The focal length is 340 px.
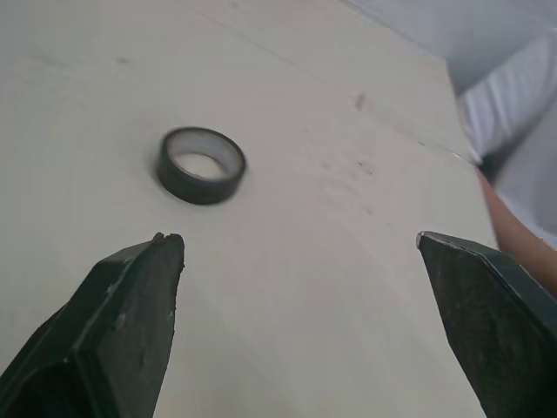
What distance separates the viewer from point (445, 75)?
23.34 inches

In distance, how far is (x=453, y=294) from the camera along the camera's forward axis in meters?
0.082

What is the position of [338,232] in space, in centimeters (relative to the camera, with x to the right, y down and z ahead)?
(3.9, 1.7, 22.3)

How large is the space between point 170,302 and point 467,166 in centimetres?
37.1

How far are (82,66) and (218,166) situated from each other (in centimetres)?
12.4

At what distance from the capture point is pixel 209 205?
0.198 m

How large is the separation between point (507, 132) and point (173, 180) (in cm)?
57.2

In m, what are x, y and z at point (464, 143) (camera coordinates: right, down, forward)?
(0.225, -0.077, 0.413)

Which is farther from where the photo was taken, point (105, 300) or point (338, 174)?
point (338, 174)

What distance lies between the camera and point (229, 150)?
22.6 cm

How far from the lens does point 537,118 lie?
1.757 feet

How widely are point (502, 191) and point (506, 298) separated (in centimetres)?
58.1

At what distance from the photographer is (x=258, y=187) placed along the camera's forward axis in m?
0.223

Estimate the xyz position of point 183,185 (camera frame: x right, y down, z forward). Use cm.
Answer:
(-5.4, -1.2, 19.5)

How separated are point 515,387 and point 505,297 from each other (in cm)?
1.6

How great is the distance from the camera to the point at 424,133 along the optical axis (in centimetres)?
38.2

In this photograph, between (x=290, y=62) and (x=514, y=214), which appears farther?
(x=514, y=214)

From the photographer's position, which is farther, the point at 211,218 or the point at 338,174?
the point at 338,174

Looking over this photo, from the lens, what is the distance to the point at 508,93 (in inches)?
21.08

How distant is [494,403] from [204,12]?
0.423m

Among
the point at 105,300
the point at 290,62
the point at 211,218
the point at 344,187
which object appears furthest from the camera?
the point at 290,62

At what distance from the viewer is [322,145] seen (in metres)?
0.288

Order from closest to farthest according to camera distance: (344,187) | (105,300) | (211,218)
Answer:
(105,300) < (211,218) < (344,187)
